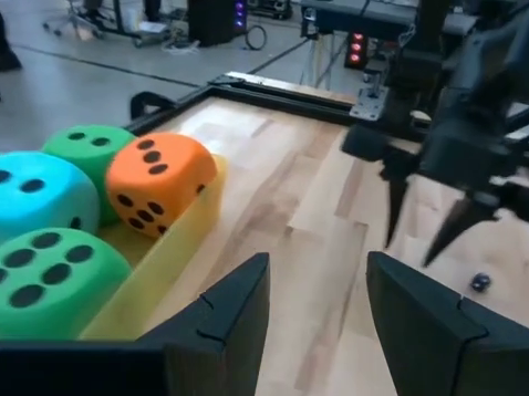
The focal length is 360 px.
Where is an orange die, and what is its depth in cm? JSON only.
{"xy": [161, 172], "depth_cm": 31.8}
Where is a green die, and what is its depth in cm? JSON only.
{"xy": [35, 289], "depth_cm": 20.8}
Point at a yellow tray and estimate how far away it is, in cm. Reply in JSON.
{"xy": [158, 259], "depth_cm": 28.4}
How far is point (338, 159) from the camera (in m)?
0.556
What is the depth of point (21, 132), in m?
2.339
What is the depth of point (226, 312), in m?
0.067
